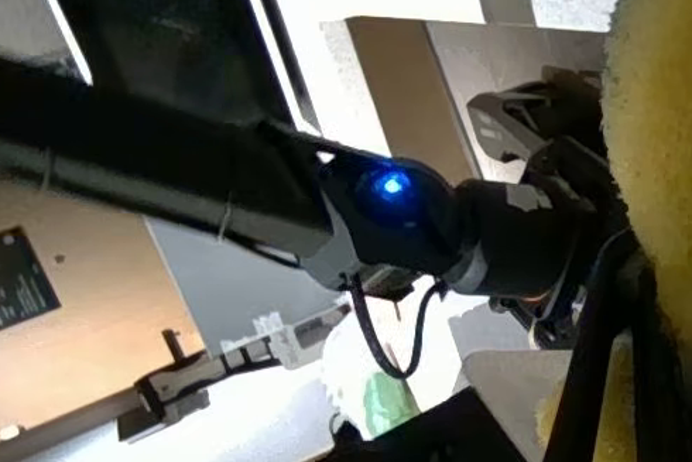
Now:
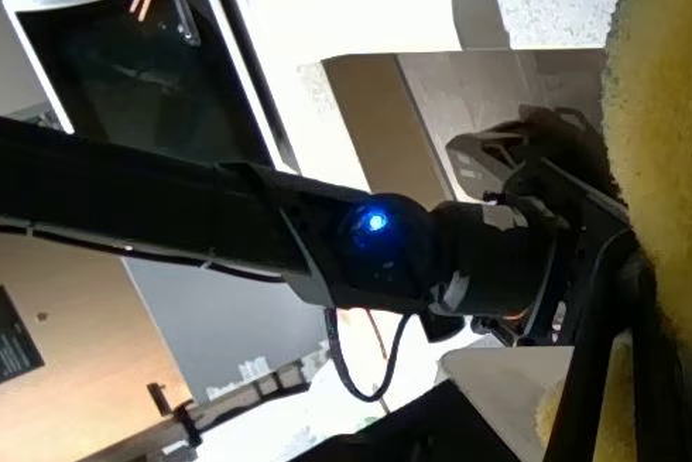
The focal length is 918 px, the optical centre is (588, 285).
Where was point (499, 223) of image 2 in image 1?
[522, 204]
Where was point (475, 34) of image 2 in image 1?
[501, 7]
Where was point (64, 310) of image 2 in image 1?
[81, 253]
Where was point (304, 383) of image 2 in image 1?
[319, 343]
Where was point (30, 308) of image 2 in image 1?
[47, 250]
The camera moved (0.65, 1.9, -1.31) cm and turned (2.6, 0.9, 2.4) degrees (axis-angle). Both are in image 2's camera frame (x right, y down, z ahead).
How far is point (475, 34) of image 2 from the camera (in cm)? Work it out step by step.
Match in image 1: (501, 7)
Lens distortion: small
Without the rotation = (501, 7) rotated by (-2.6, -0.9, -2.4) degrees = (477, 56)
Disparity in y = 56 − 34 = 22 px
Pixels from centre = 56 − 285 = -229 px
Depth = (focal length × move down − pixels from centre × move ahead) / disparity = (918 × 1.9 − (-229) × (-1.31)) / 22 = (1744.2 − 299.99) / 22 = 1444.21 / 22 = 65.6 cm
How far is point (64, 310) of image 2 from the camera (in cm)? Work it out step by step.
Match in image 1: (81, 253)
Lens distortion: small
Without the rotation = (81, 253) rotated by (-2.6, -0.9, -2.4) degrees = (62, 316)
Disparity in y = 316 − 310 = 6 px, too small to triangulate
Depth by eye ≈ 310.1 cm
